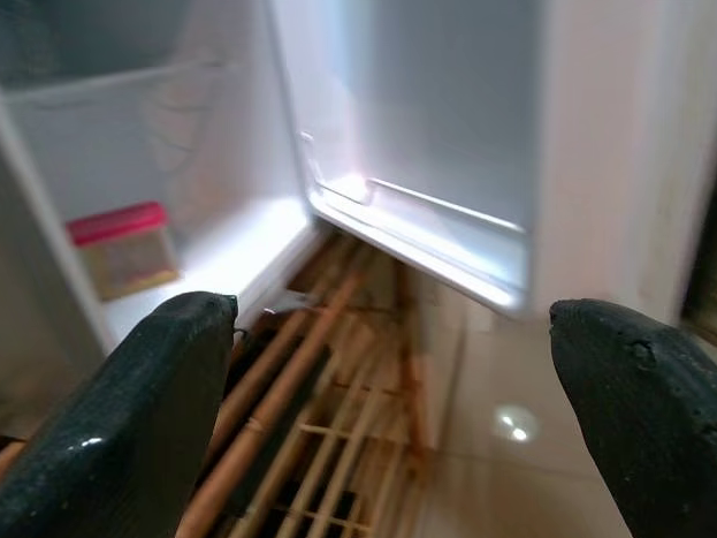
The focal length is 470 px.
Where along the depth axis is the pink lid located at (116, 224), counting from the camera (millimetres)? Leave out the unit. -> 429
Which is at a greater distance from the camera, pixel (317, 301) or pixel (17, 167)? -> pixel (317, 301)
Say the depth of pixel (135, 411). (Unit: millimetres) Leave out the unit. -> 60
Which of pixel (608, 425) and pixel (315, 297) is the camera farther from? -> pixel (315, 297)
